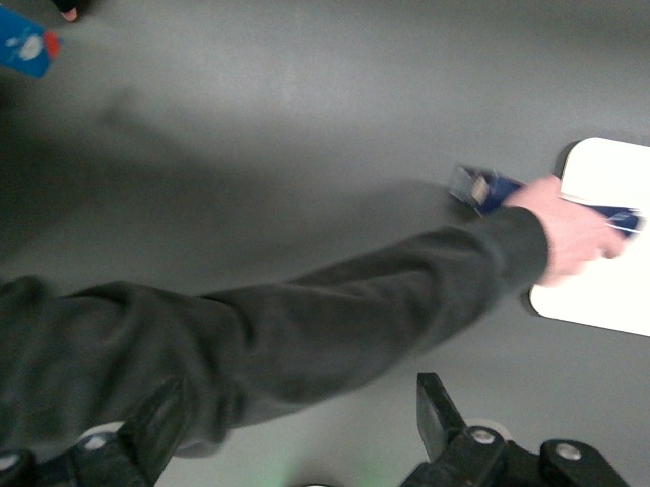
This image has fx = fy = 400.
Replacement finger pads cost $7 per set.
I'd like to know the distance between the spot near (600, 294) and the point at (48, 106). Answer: About 807 mm
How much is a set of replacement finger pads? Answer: A set of replacement finger pads costs $7.
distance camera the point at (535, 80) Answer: About 500 mm
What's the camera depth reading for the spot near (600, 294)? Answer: About 560 mm
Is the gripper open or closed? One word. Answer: Open
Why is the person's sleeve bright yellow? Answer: The sleeve isn't yellow, it's dark grey or black.
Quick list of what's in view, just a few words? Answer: Sleeved arm and hand, blue packages, white board-like object, black gripper fingers
